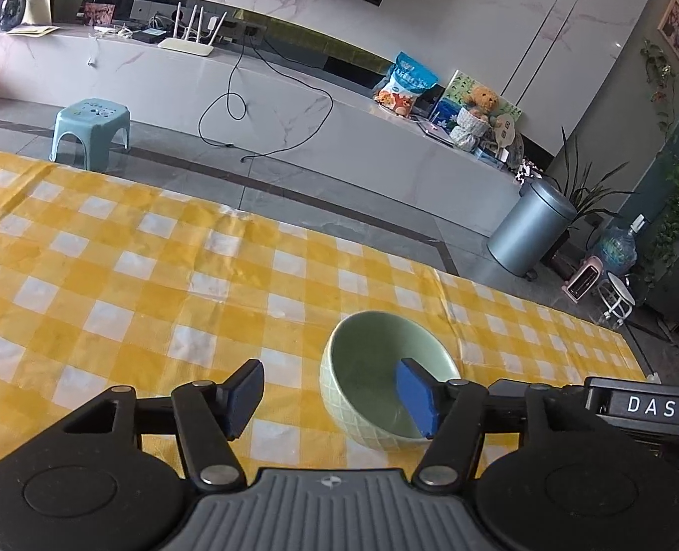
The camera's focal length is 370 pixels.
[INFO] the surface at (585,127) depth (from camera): 151.3 centimeters
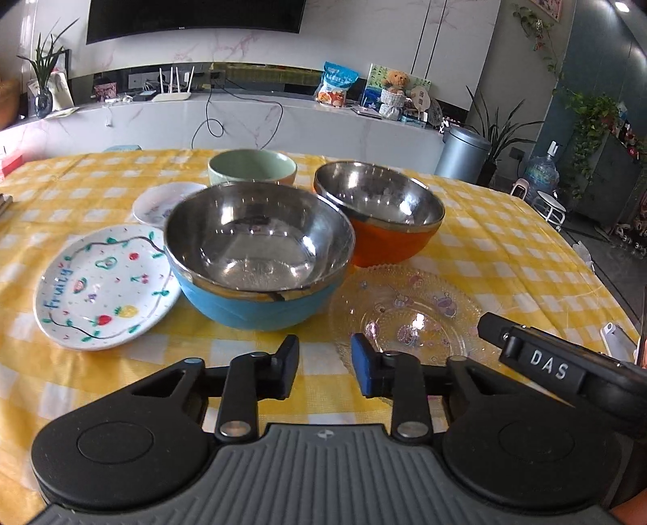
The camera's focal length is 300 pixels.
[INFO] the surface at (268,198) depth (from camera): 22.6 centimeters
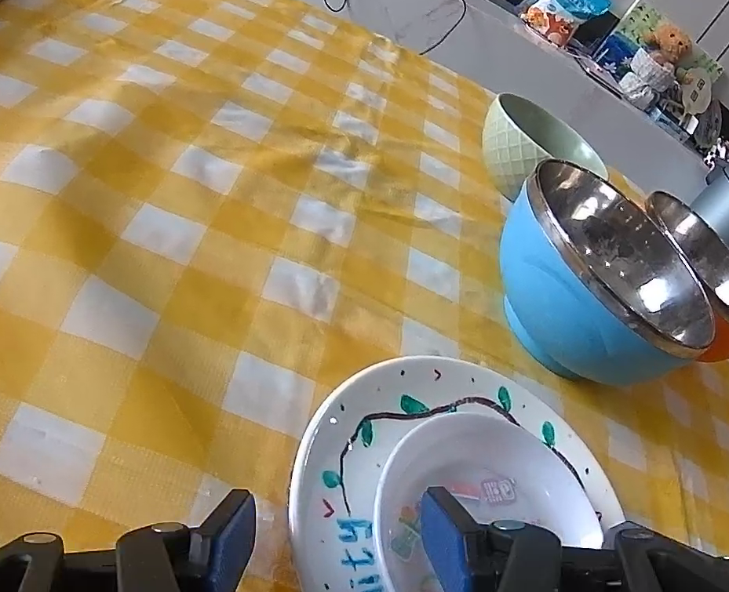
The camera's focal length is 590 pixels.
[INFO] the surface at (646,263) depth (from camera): 30.7 centimeters
